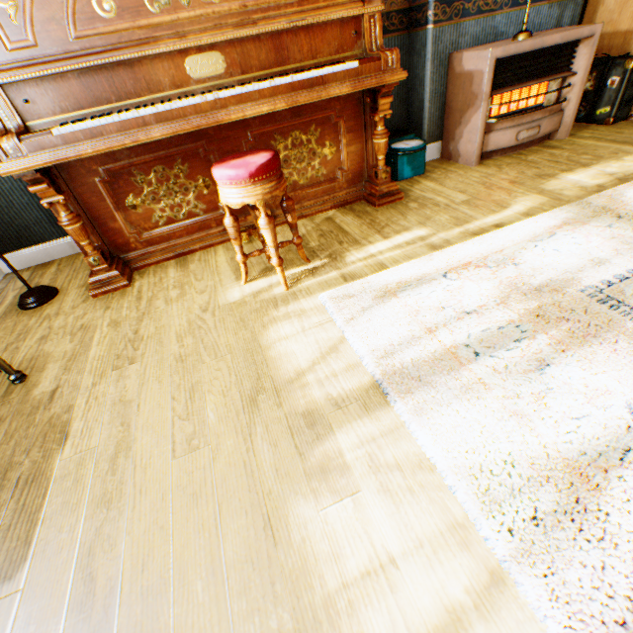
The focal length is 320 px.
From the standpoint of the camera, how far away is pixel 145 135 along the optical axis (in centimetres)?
183

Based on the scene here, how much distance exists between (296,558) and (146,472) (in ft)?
2.19

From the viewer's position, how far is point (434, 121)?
327 cm

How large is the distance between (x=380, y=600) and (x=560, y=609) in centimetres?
42

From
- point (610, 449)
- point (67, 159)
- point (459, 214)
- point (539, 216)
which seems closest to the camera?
point (610, 449)

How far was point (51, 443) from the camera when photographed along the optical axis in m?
1.39

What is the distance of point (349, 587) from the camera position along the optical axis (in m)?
0.86

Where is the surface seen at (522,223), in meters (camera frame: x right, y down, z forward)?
(1.37, -0.62, 2.10)

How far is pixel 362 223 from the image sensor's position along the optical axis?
2.57m

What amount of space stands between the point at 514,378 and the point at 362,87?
2.01 m

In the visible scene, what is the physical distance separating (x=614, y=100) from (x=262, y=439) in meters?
4.68

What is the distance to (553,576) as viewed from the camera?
78 centimetres

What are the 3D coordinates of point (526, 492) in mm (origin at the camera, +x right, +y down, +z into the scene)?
(621, 519, 935)

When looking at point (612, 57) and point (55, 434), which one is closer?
point (55, 434)

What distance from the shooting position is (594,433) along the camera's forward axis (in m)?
1.03

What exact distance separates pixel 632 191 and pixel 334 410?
8.58ft

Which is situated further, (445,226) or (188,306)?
(445,226)

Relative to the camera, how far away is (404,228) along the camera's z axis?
238cm

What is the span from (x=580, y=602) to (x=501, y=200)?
8.16ft

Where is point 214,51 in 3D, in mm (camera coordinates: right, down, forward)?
(-630, -1629, 1948)

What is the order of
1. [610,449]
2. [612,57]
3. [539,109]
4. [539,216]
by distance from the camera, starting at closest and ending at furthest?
[610,449], [539,216], [539,109], [612,57]

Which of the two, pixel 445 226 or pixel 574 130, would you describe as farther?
pixel 574 130

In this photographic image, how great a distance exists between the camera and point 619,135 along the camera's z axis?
3.13m
